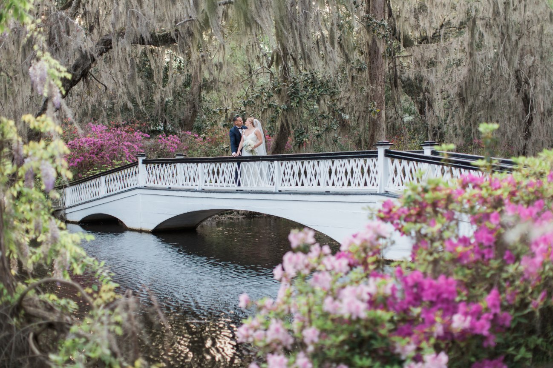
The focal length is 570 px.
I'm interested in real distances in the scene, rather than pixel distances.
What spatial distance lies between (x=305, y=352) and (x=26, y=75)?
1267 cm

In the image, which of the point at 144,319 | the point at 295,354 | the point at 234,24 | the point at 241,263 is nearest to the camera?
the point at 295,354

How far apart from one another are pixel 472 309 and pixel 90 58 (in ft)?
44.8

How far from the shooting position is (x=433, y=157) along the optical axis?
27.6 feet

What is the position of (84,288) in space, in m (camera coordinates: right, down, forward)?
(-2.90, 1.58, 8.64)

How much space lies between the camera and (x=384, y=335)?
119 inches

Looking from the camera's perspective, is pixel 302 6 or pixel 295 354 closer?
pixel 295 354

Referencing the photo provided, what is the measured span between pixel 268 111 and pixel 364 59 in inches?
134

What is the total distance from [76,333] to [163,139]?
52.8ft

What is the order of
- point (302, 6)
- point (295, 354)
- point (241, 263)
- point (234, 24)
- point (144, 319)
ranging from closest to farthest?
point (295, 354), point (144, 319), point (241, 263), point (302, 6), point (234, 24)

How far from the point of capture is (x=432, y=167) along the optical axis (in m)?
8.43

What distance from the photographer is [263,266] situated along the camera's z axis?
1002 cm

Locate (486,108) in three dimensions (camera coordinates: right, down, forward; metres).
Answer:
(5.80, -2.09, 15.77)

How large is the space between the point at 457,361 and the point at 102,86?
1795cm

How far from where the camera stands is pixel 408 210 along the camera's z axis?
12.1ft

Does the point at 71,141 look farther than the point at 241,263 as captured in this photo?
Yes

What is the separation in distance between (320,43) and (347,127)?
2805 millimetres

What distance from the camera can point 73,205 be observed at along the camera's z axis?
17.4 meters

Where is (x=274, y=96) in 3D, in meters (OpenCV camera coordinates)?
(-0.06, -2.43, 15.83)

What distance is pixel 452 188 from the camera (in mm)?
3848

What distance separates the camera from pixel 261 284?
28.0ft

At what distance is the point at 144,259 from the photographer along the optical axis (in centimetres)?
1090

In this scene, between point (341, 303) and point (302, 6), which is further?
point (302, 6)
